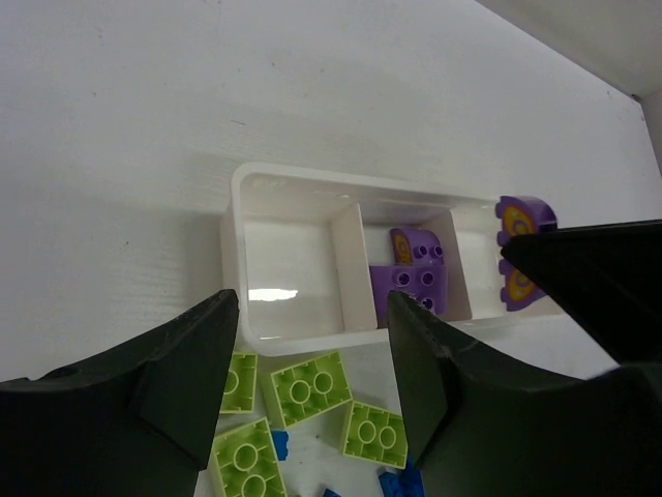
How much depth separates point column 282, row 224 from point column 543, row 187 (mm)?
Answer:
Depth difference is 185mm.
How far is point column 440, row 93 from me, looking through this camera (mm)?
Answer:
About 411mm.
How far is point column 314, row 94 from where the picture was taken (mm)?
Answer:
Close to 326mm.
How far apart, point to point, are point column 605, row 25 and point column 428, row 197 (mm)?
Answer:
About 529mm, straight-line.
